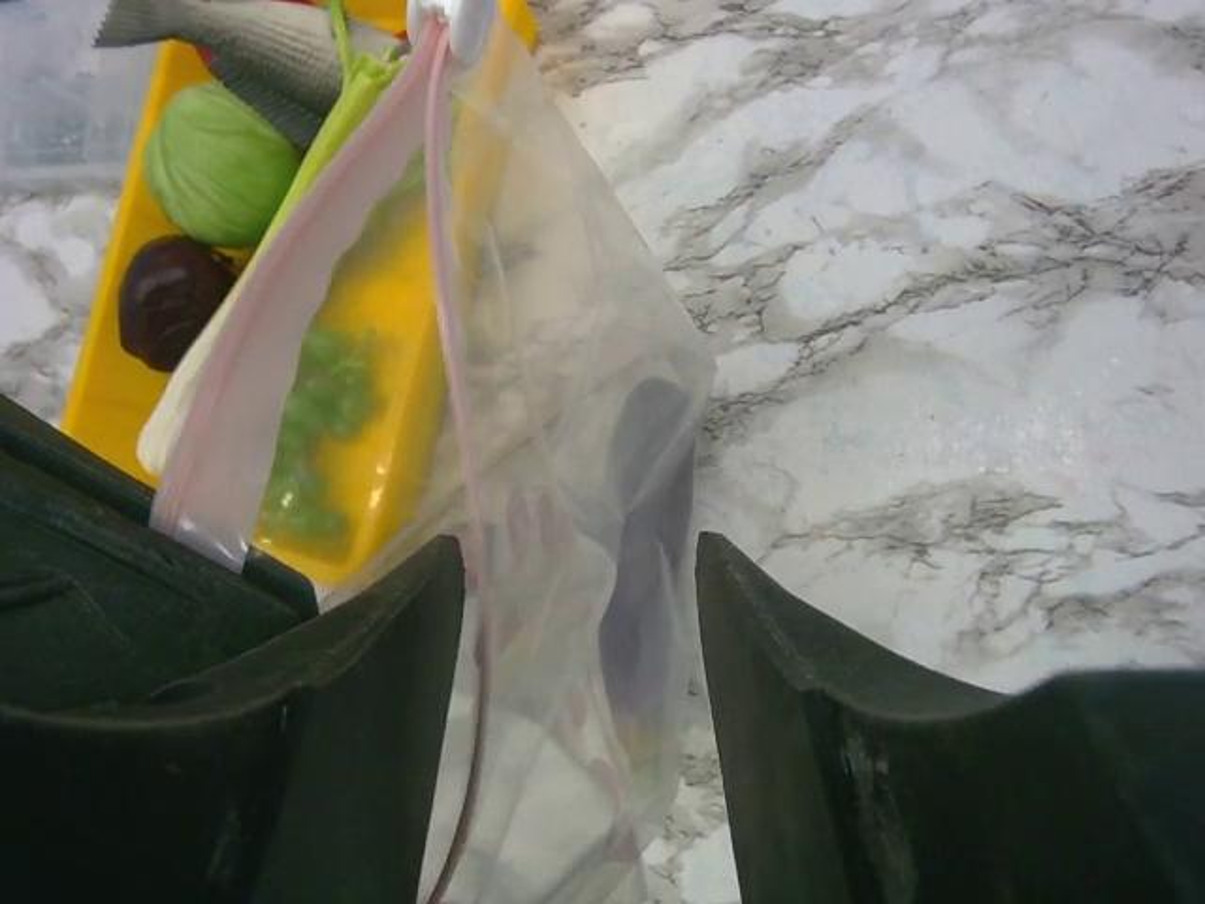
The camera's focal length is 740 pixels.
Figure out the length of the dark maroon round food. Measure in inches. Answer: 3.2 inches
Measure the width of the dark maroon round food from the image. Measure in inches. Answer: 2.2 inches
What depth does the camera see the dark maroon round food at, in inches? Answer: 17.5 inches
